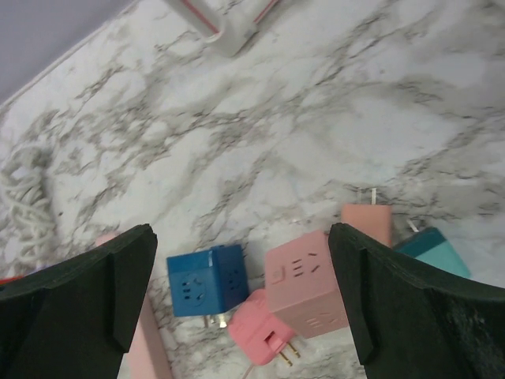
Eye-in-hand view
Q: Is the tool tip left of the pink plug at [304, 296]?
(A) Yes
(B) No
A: A
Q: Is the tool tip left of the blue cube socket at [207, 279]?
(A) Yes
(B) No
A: B
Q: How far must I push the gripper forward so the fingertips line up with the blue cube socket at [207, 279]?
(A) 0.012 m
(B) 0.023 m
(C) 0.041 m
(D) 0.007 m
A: C
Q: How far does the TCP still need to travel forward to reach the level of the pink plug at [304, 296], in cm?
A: 0.6 cm
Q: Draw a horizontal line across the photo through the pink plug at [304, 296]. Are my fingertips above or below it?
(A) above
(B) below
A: A
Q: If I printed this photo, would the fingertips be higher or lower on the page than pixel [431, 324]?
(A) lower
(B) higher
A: B
